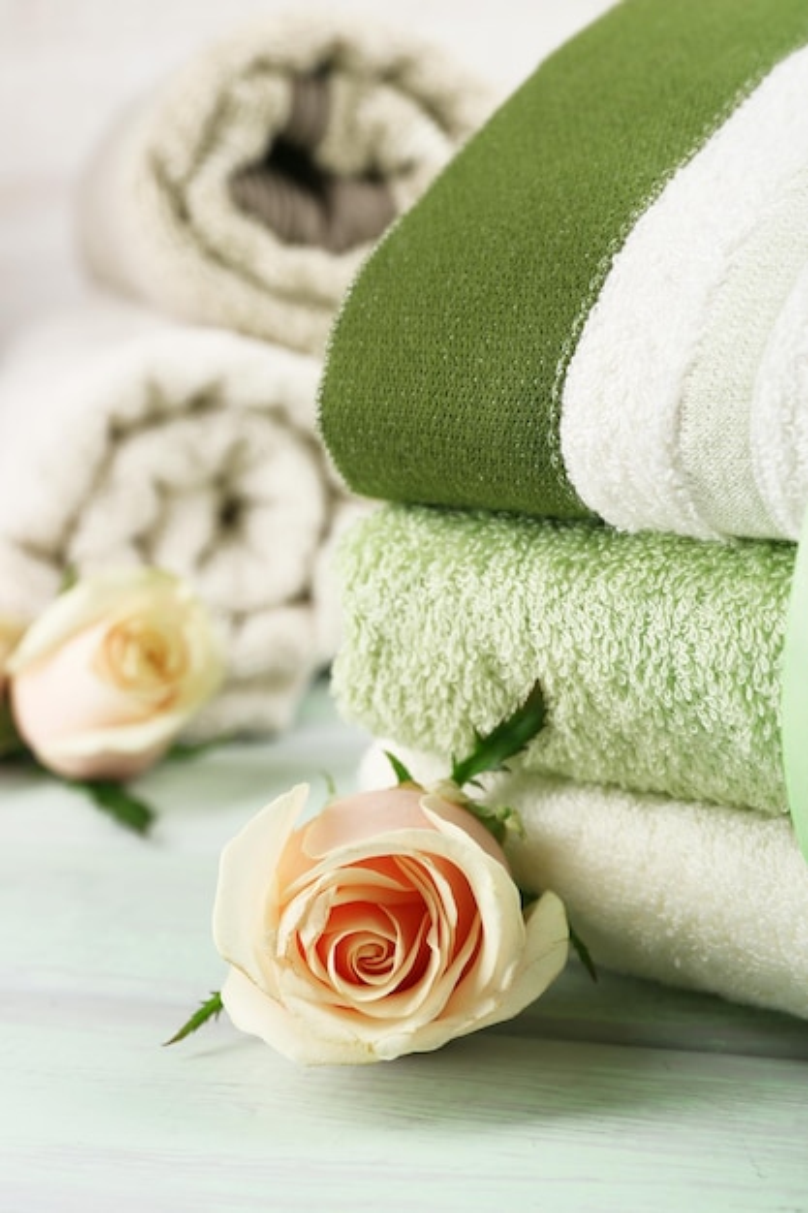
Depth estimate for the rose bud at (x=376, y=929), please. 15 inches from the camera.
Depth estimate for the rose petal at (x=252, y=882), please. 15 inches from the camera.
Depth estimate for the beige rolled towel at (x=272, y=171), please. 26 inches from the camera.
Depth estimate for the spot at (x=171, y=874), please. 19 inches from the camera.
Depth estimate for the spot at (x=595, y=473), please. 15 inches from the camera.
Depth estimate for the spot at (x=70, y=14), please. 31 inches from the camera.
